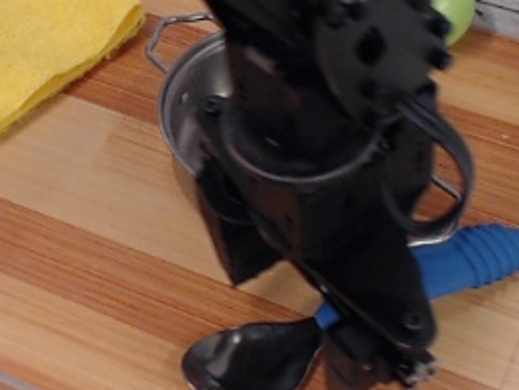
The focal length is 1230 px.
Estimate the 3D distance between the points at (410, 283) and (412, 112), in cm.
4.9
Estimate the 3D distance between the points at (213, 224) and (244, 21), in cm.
11.3
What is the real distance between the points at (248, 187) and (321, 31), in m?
0.100
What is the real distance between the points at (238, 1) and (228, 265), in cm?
18.9
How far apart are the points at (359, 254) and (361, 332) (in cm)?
2.2
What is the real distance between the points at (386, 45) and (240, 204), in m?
0.114
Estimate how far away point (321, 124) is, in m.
0.292
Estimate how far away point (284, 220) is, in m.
0.333
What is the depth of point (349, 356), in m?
0.339
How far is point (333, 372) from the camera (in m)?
0.359
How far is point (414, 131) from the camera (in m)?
0.322
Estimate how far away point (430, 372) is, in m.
0.343
